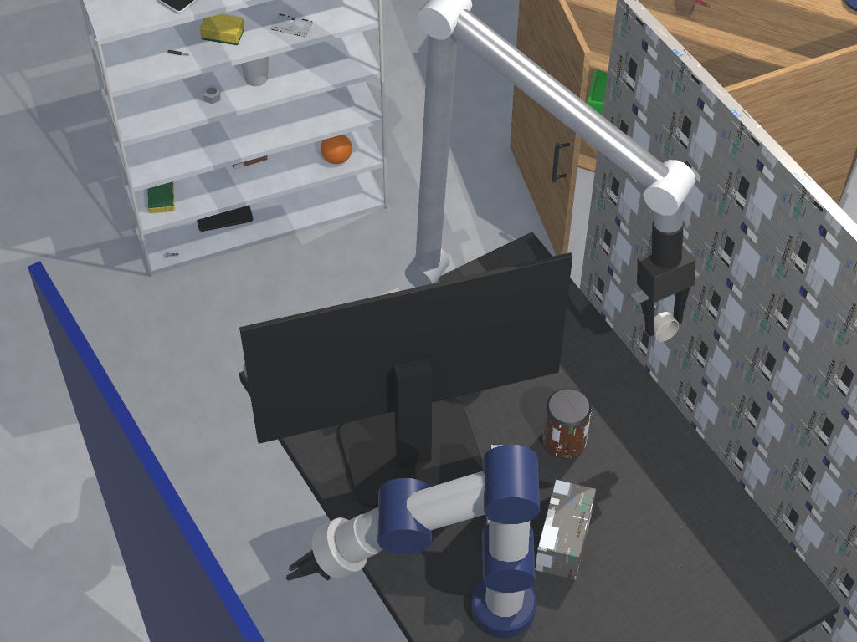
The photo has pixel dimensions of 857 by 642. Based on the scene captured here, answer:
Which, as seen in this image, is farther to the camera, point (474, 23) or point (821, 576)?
point (821, 576)

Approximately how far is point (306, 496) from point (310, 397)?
1.260 meters

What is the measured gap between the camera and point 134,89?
141.09 inches

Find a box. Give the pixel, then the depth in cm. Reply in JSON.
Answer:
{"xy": [565, 529], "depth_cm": 256.0}

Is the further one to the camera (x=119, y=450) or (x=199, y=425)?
(x=199, y=425)

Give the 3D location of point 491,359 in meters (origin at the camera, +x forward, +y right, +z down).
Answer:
(2.564, 0.100, 0.060)

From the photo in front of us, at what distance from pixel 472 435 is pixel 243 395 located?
49.71 inches

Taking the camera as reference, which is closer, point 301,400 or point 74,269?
point 301,400

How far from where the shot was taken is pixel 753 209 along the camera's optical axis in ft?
8.398

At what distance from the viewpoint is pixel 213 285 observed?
13.401 feet

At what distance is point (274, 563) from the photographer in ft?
11.916

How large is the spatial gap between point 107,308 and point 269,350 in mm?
1758

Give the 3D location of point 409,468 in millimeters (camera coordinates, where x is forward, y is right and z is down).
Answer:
(2703, -31, 246)

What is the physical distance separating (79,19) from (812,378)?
2.752m

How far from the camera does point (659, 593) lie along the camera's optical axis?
2.581 m

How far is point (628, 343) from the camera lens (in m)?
3.199

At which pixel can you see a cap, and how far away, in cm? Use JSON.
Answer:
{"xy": [664, 326], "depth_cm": 258.0}

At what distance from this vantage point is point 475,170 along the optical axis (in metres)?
4.310

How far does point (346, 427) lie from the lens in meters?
2.750
